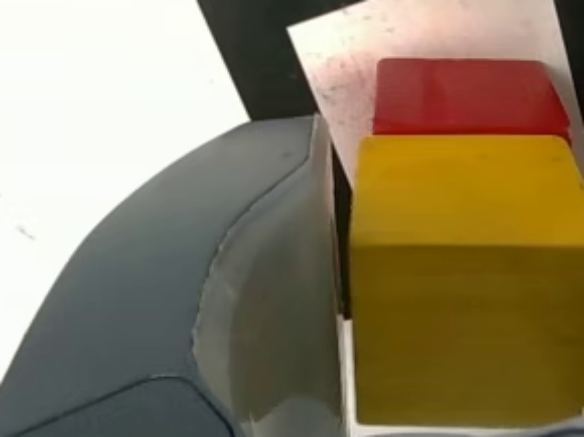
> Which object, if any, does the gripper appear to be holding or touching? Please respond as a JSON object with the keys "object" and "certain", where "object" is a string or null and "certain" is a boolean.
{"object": null, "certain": false}
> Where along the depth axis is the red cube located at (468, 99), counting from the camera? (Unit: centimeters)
About 16.6 centimeters.
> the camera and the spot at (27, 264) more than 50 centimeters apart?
No.
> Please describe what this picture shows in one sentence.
A close-up view shows a yellow block in front of a red block, beside a dark grey gripper finger, with white and black surfaces behind them.
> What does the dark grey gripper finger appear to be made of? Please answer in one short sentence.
It appears to be made of plastic or a similar moulded material.
